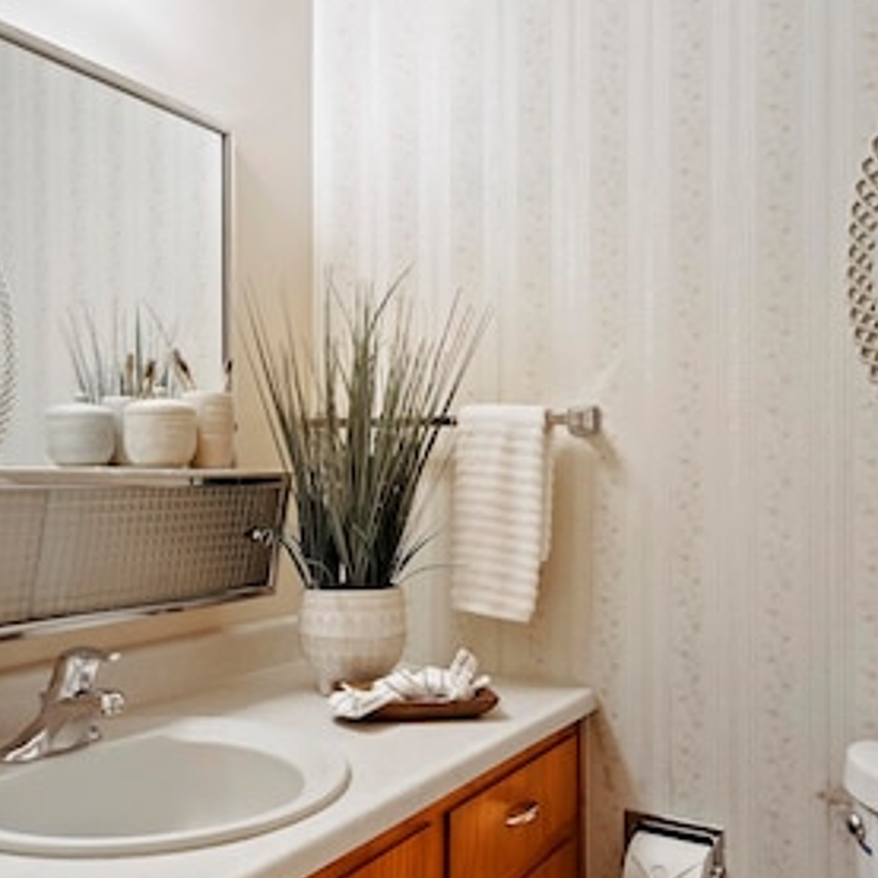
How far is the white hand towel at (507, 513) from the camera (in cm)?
173.5
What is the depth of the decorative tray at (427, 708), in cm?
150.2
